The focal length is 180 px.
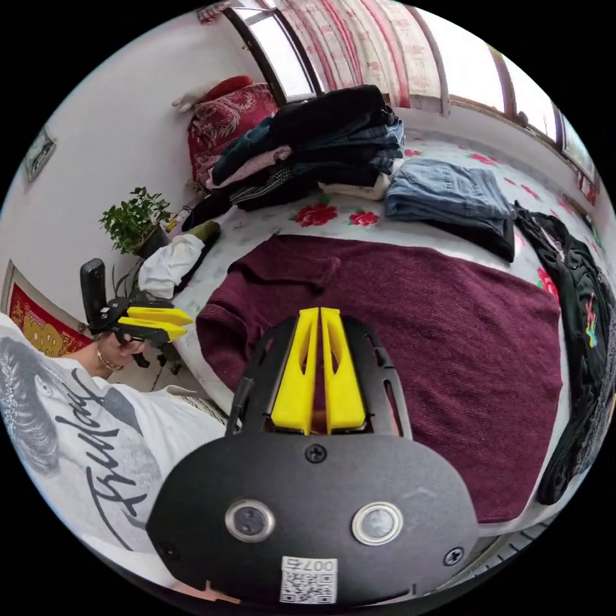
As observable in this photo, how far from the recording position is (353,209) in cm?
51.9

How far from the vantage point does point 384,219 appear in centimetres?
46.1

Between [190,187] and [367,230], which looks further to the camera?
[190,187]

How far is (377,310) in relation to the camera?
0.32 meters

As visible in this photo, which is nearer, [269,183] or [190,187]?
[269,183]

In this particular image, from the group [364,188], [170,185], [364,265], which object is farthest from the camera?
[170,185]

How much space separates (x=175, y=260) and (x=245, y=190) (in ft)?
1.27

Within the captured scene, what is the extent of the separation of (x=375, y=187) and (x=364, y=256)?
0.30 meters

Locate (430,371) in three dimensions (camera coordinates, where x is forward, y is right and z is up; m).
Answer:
(0.243, 0.194, -0.091)

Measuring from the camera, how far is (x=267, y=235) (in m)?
0.57

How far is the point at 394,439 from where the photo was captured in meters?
0.04

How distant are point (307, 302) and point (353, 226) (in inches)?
11.16

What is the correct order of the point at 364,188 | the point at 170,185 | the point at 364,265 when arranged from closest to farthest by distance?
the point at 364,265
the point at 364,188
the point at 170,185

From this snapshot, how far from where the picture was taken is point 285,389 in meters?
0.07

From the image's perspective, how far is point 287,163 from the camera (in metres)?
0.50

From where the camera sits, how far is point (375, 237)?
0.43 meters

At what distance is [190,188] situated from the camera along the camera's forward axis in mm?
1061

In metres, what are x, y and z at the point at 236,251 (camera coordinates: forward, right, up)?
(0.587, -0.257, 0.225)

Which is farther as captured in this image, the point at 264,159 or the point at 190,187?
the point at 190,187

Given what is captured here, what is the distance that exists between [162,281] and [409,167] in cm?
91.3

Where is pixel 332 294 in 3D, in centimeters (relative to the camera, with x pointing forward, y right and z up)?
(36.6, 4.7, 4.2)

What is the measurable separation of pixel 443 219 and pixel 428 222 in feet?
0.16

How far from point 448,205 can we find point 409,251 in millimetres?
198
